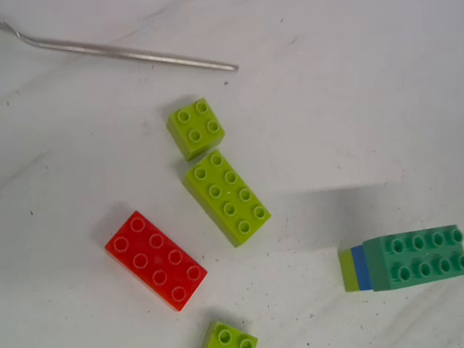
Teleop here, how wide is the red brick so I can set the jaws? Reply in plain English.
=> Around 3.2 centimeters across.
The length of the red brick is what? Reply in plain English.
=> I'd say 6.4 centimeters.
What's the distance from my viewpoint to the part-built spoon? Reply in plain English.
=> Estimated at 24.9 centimeters.
